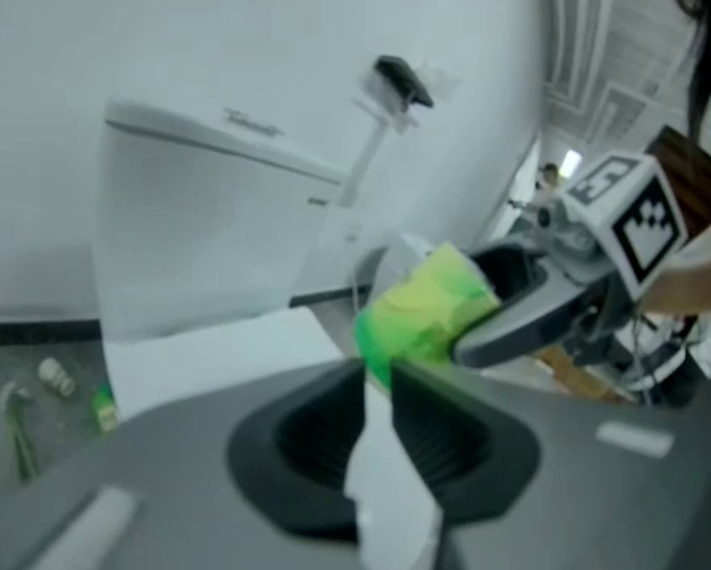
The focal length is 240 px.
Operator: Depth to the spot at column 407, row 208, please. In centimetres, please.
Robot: 131.3 centimetres
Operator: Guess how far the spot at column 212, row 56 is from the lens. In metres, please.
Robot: 0.342 metres
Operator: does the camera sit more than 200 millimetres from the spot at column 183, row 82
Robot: Yes
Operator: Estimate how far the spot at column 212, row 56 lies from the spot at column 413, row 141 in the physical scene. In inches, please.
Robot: 34.6 inches
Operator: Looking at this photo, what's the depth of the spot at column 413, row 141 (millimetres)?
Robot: 961 millimetres
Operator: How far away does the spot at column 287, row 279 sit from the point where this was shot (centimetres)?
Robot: 48.3 centimetres
